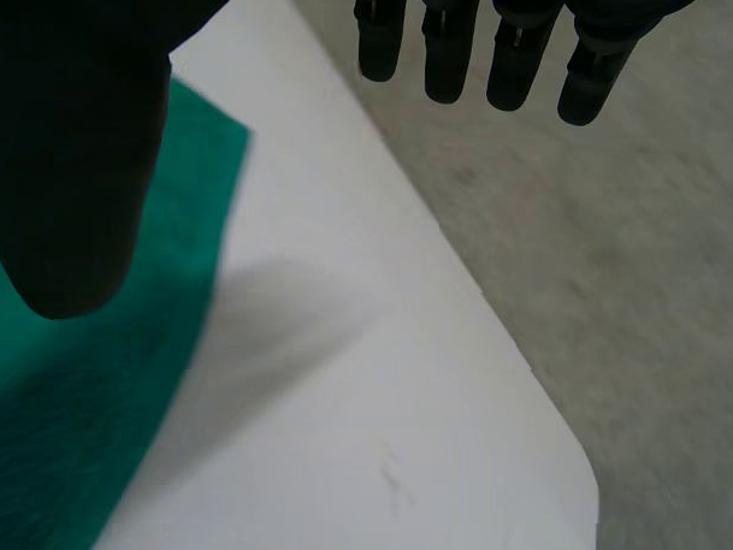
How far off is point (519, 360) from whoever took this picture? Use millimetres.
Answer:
645 millimetres
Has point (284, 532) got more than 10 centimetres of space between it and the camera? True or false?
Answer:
true
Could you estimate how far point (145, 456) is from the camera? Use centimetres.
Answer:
21.5 centimetres
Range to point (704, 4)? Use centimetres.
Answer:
50.0 centimetres
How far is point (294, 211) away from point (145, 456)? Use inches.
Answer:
9.5 inches
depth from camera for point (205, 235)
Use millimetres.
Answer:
315 millimetres
